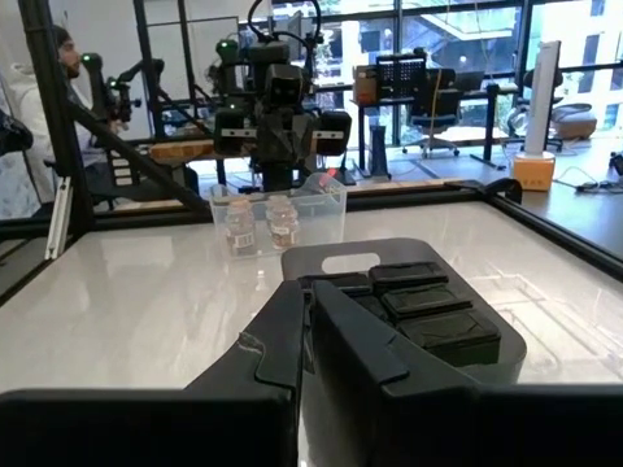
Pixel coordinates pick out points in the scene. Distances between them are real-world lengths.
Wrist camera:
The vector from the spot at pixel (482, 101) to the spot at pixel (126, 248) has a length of 3.84 m.
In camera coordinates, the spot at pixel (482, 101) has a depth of 3.84 m.
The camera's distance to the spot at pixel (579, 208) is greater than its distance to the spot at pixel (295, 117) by 2.51 m.
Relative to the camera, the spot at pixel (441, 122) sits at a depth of 3.65 m.
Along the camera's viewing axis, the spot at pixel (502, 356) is 0.25 m out.
